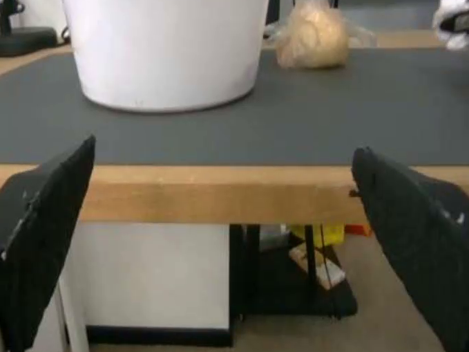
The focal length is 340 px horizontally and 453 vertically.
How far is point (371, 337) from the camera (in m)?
1.122
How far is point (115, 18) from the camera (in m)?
0.276
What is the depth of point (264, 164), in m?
0.226
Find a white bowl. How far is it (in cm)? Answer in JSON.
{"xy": [166, 38], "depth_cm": 27.9}
